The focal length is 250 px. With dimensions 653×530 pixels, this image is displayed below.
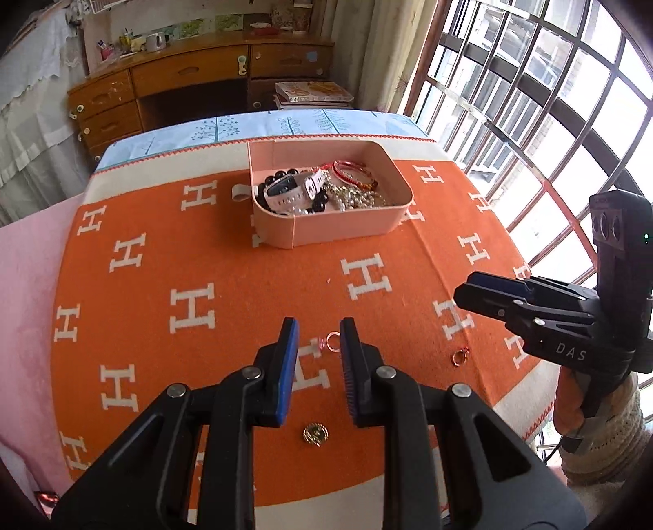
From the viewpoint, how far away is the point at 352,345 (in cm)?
9.9

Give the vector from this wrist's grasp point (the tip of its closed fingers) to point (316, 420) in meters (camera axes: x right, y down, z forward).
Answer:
(-0.003, 0.098, 0.042)

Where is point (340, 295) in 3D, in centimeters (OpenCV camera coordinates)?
(2.0, 3.7, 23.8)

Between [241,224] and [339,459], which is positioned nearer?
[339,459]

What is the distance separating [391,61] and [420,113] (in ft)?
1.141

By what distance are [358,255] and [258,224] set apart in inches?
4.31

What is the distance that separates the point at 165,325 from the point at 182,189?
0.594 feet

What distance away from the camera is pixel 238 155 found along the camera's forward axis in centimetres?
33.4

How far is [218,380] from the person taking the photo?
0.179 meters

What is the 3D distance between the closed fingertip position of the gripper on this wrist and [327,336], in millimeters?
91

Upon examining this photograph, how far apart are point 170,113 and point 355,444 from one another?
1291 millimetres

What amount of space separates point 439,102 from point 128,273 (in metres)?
0.968

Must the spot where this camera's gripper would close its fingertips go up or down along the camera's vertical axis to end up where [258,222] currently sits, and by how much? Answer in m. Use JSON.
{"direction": "up", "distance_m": 0.068}

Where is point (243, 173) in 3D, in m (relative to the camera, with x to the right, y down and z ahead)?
(-0.103, -0.113, 0.314)

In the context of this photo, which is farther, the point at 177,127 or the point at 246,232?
the point at 177,127

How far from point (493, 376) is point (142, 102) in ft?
4.414

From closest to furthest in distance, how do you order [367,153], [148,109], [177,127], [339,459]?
[339,459] → [367,153] → [177,127] → [148,109]

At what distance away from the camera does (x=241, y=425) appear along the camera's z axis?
0.167 feet

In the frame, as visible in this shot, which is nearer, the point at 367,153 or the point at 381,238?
the point at 381,238

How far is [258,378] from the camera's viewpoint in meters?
0.071

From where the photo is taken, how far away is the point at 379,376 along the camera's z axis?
78mm

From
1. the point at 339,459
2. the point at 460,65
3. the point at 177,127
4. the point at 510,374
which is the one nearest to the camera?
the point at 339,459

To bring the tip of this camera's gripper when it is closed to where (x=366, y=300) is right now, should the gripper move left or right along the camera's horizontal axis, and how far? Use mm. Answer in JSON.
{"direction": "right", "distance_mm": 46}

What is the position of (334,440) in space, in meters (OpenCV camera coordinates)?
(0.012, 0.150, 0.164)

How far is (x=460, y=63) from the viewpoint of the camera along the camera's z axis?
1.789 feet

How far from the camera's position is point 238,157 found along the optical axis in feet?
1.088

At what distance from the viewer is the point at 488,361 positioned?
214 millimetres
